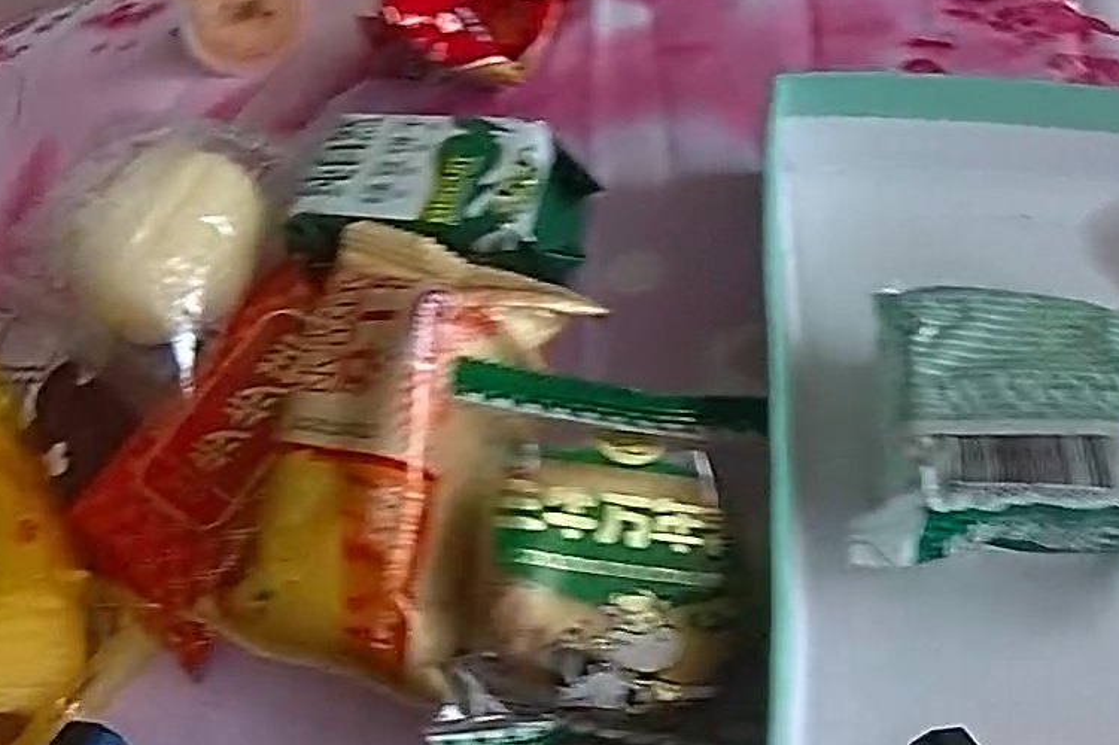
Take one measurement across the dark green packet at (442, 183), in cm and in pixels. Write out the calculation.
Real size ≈ 7.5 cm
Edge pixels: (306, 160), (588, 209)
Size in pixels = sqrt((588 - 306)^2 + (209 - 160)^2) = 286 px
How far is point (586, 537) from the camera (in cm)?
16.1
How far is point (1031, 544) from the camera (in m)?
0.159
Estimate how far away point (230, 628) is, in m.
0.180
